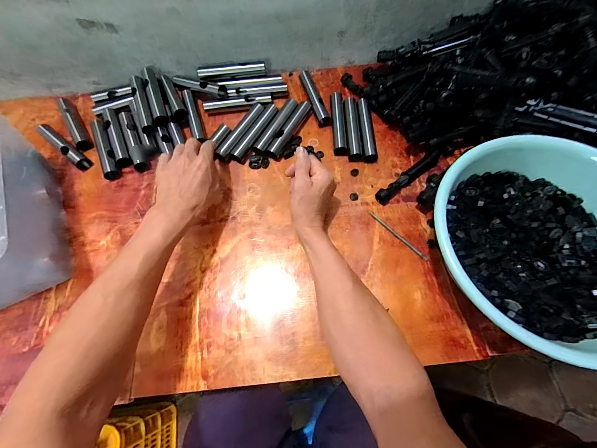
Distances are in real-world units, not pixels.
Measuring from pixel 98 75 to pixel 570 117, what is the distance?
85.7 cm

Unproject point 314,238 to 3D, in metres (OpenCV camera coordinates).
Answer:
(0.024, 0.022, 0.392)

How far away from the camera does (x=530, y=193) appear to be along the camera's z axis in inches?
16.54

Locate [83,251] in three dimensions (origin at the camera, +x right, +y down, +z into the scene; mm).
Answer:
(-362, 47, 449)

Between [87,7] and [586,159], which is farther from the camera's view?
[87,7]

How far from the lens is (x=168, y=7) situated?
0.469 meters

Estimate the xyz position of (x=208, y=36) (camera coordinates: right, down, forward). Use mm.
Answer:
(-175, -362, 517)

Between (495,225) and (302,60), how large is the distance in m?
0.489

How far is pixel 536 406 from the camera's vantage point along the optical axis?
0.851 meters

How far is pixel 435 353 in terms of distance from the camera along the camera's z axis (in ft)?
1.240

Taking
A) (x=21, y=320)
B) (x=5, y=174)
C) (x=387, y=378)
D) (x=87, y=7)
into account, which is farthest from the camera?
(x=87, y=7)

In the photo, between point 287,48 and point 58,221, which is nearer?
point 58,221

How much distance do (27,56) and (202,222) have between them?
1.582ft

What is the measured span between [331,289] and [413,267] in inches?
5.79

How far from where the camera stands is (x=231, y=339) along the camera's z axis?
389 mm

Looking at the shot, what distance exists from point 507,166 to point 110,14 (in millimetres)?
717

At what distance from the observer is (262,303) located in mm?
409

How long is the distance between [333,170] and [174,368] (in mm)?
406

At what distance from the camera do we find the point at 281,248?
17.27 inches

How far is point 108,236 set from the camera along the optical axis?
458 mm

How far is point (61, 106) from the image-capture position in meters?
0.549

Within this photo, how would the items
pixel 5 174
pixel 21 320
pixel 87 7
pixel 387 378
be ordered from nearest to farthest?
pixel 387 378 < pixel 5 174 < pixel 21 320 < pixel 87 7
